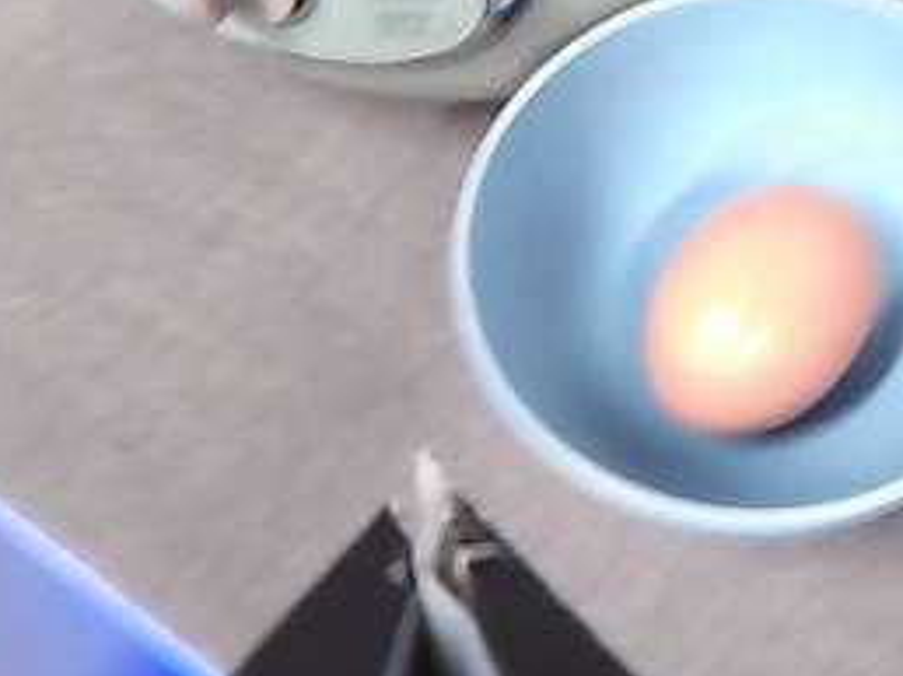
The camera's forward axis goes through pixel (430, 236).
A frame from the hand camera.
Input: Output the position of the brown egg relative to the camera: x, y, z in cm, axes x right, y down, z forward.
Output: (6.8, 1.4, 32.2)
